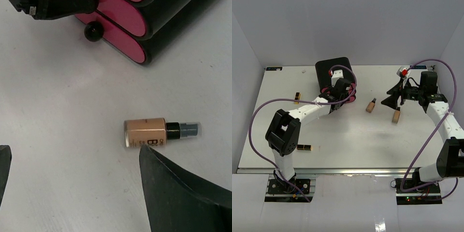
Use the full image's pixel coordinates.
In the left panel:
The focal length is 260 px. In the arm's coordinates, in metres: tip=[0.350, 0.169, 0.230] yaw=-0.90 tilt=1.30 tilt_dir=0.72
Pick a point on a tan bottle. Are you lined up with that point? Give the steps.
Tan bottle: pixel (146, 133)
Where the gripper would land if lowered straight down: (109, 199)
Offset right in the image ≈ 0.052 m
Offset up in the image ≈ 0.076 m
Image right, in the arm's axes = (cos(yaw), sin(yaw)) = (cos(-0.90), sin(-0.90)) = (0.622, -0.783)
Image up, in the arm's axes = (-sin(yaw), cos(yaw)) = (0.783, 0.622)
Move = offset right × image right + offset up × image up = 0.052 × (0.622, -0.783) + 0.076 × (0.783, 0.622) = (0.092, 0.007) m
Target = tip + move = (0.350, 0.169) + (0.092, 0.007) = (0.442, 0.176) m
Distance to move = √(0.092² + 0.007²) = 0.092 m
Lined up (within 0.02 m)? 0.092 ≥ 0.02, so no
